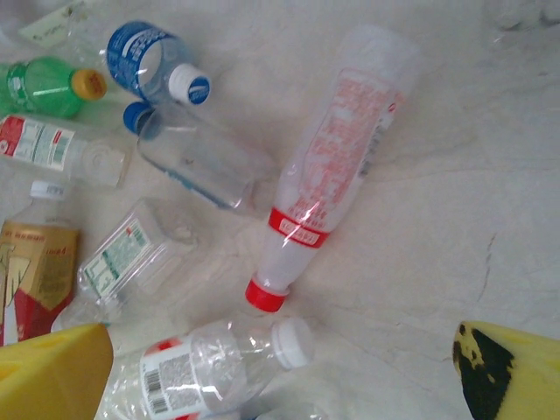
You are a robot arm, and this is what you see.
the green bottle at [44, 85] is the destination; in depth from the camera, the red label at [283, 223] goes farther
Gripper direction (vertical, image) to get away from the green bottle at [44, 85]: down.
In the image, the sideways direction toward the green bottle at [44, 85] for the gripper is left.
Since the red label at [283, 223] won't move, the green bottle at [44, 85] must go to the right in the image to meet it.
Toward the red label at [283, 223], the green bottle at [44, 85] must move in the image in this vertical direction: down.
